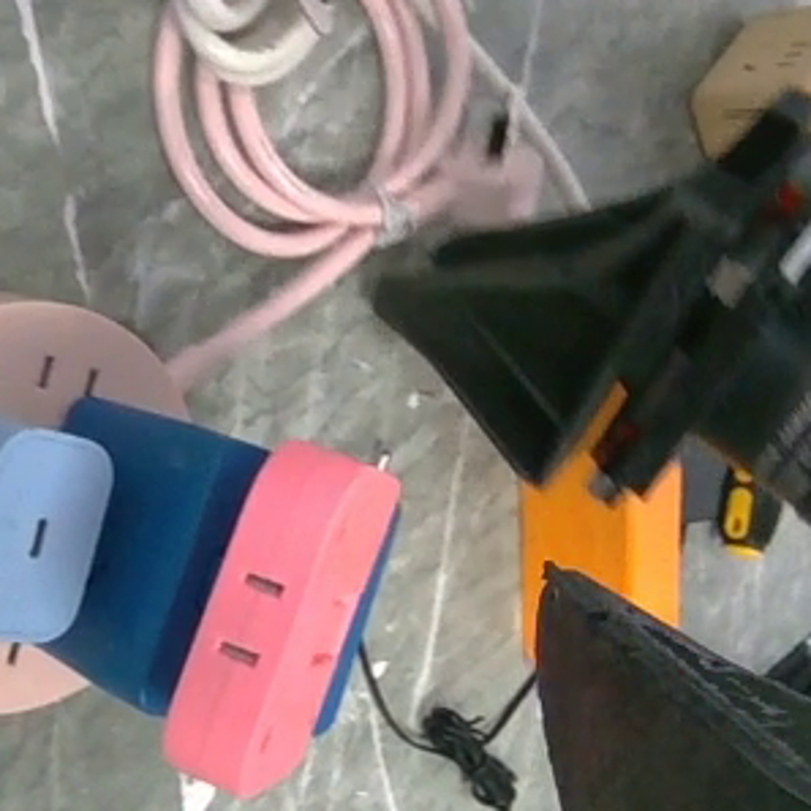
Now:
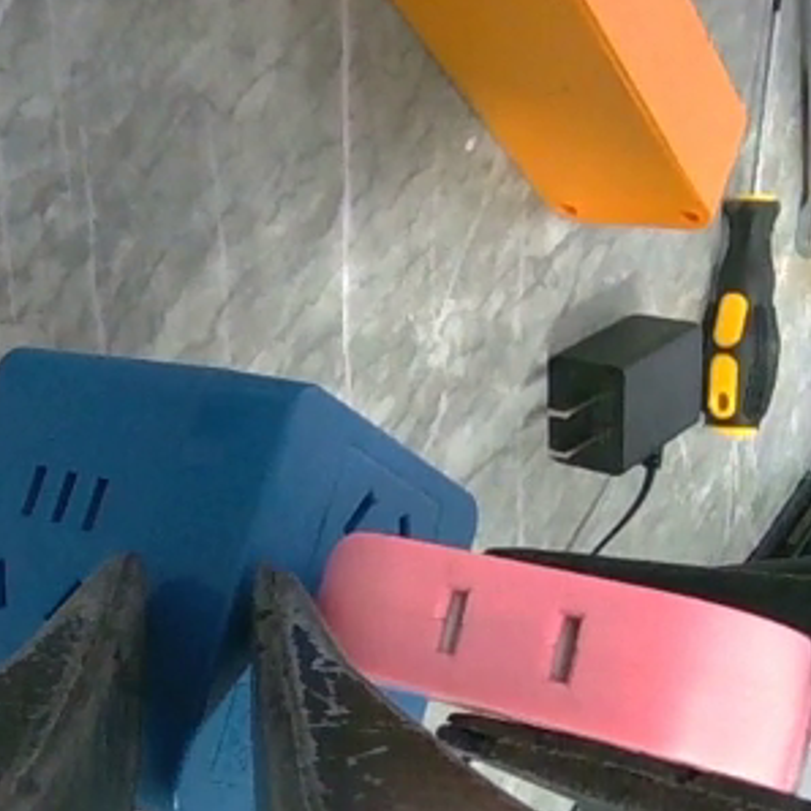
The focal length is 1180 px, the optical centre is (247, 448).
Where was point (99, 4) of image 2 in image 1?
[378, 81]
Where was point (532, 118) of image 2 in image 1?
hidden
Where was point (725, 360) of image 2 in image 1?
[741, 493]
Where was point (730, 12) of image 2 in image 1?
hidden
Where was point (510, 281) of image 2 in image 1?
hidden
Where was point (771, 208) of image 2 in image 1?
hidden
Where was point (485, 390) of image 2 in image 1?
hidden
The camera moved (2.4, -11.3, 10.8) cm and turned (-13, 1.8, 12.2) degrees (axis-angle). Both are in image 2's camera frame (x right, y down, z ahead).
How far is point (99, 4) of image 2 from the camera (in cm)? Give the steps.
Same point in image 1: (378, 81)
Lens distortion: small
Without the rotation = (378, 81) rotated by (13, -1.8, -12.2) degrees = (233, -256)
Shift in y = -256 - 4 = -260 px
Pixels from centre = -256 - 448 = -704 px
Depth = (focal length * move down - pixels from centre * move ahead) / shift = (1180 * (-11.3) - (-704) * 10.8) / (-260) = (-13334 - (-7603.2)) / (-260) = -5730.8 / (-260) = 22.0 cm
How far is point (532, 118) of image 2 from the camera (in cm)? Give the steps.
Same point in image 1: hidden, so can't triangulate
Estimated depth ~ 29.7 cm
